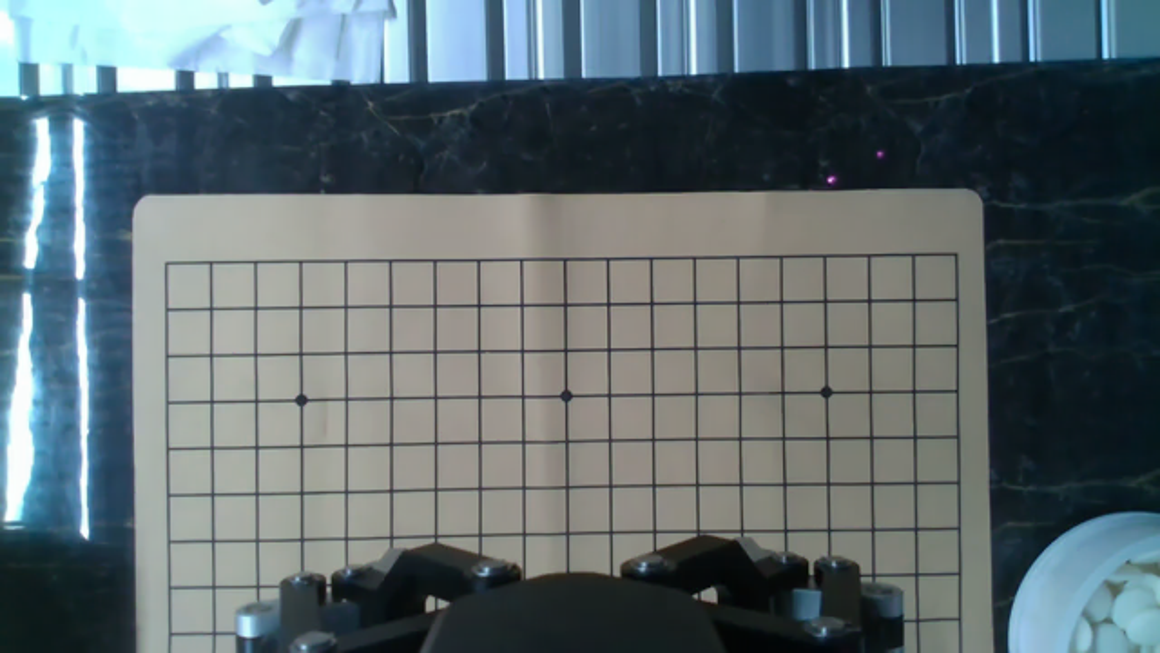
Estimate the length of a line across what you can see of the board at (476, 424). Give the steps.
True size ≈ 43.8 cm
Edges: (136, 427), (985, 420)
Size in the image = √((985 − 136)² + (427 − 420)²) = 849 px
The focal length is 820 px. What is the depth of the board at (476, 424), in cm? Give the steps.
Distance from the camera = focal length × true size ÷ size in the image = 820 × 43.8 ÷ 849 = 42.3 cm
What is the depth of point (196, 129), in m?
0.42
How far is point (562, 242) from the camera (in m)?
0.43
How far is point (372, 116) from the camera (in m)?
0.42
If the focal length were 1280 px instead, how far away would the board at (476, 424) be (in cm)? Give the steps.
Distance from the camera = focal length × true size ÷ size in the image = 1280 × 43.8 ÷ 849 = 66.0 cm
